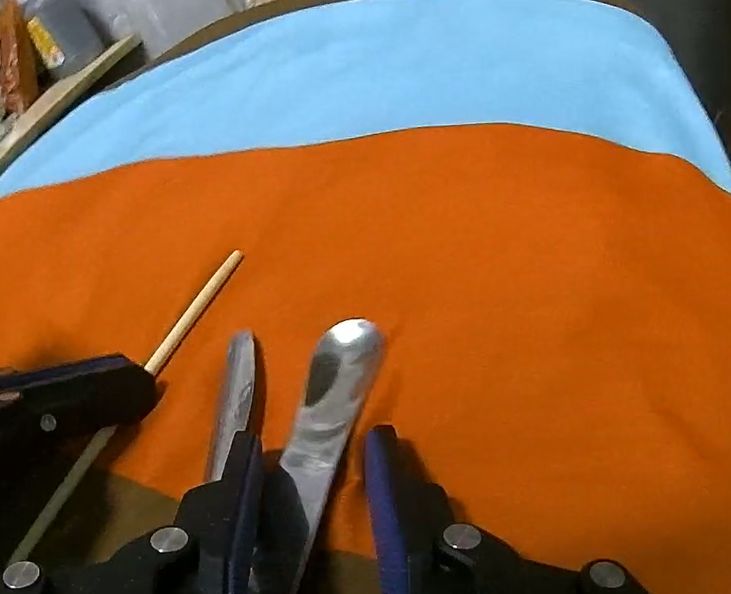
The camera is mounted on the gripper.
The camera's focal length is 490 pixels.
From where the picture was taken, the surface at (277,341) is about 13 centimetres away.
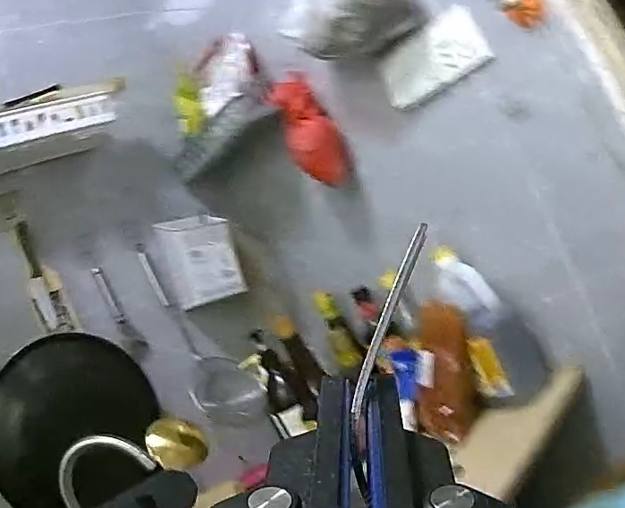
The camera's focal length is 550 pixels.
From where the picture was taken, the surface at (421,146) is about 81 centimetres away.
